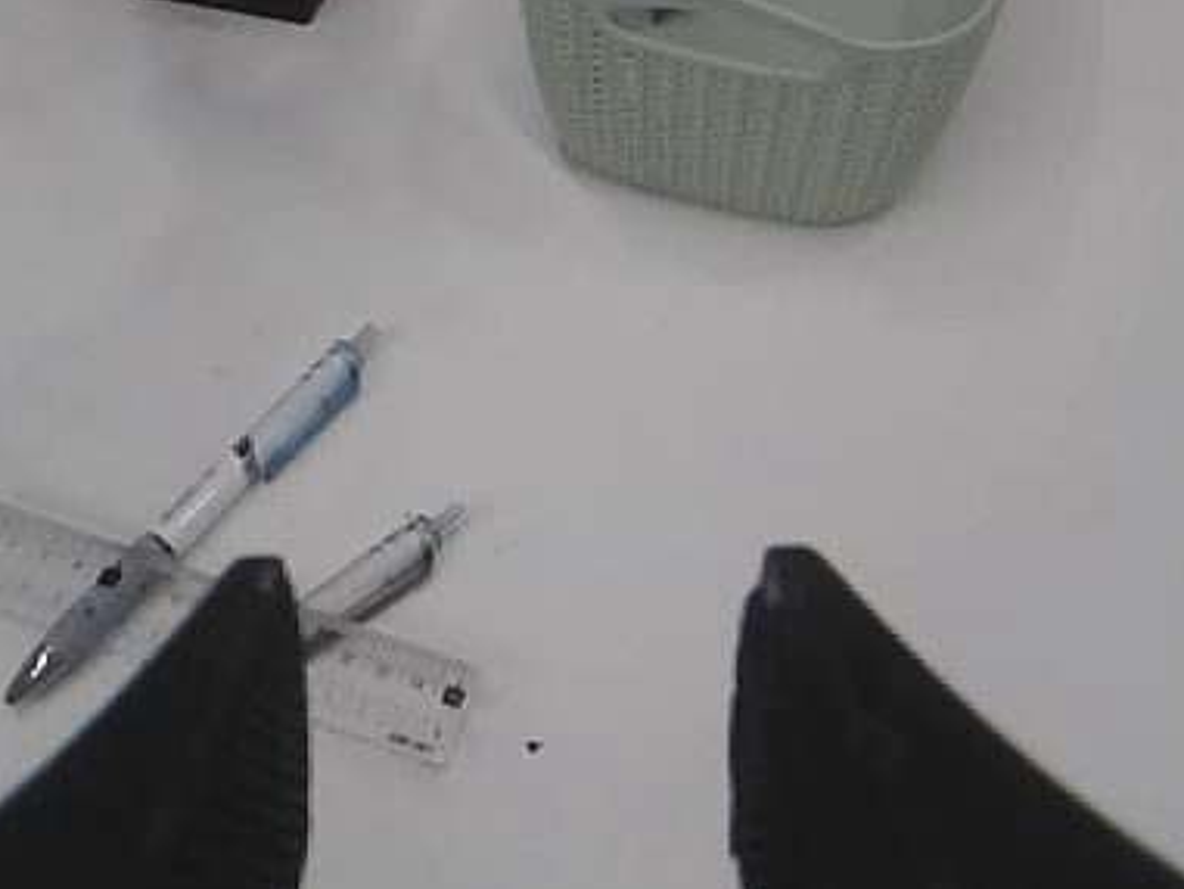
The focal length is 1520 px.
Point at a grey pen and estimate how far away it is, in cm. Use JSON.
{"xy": [321, 396], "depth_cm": 45.8}
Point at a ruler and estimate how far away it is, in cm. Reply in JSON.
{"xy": [399, 694], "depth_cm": 39.7}
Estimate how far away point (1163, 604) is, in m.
0.420
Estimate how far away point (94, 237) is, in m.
0.511
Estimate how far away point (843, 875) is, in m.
0.089
